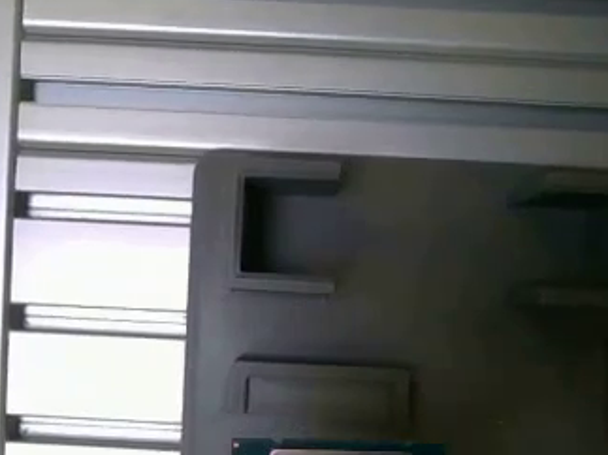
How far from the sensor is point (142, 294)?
259 mm

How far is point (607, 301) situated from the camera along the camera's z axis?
0.218m

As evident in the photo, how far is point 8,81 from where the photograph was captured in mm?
263

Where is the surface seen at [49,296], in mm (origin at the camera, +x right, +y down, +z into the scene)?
(-89, 24, 258)

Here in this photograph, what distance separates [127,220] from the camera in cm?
26.2

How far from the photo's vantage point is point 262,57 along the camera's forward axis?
0.266 meters

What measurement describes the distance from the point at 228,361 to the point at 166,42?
0.113 metres

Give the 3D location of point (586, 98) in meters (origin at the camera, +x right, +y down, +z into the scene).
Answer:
(0.098, -0.044, 0.268)

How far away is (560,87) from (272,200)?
0.108 metres

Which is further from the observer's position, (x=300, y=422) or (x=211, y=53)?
(x=211, y=53)

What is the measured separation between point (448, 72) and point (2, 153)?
0.158 metres

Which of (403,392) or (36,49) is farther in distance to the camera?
(36,49)

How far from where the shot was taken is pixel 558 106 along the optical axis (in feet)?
0.881

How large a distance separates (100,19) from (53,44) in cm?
1.8

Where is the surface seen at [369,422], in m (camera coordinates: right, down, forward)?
(0.022, 0.064, 0.241)

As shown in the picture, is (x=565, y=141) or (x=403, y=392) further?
(x=565, y=141)

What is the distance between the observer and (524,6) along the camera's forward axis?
0.273 m

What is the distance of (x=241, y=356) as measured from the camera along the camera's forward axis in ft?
0.821

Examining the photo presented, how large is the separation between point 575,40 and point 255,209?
126mm

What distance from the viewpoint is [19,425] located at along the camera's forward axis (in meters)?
0.255

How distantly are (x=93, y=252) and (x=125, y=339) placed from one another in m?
0.032
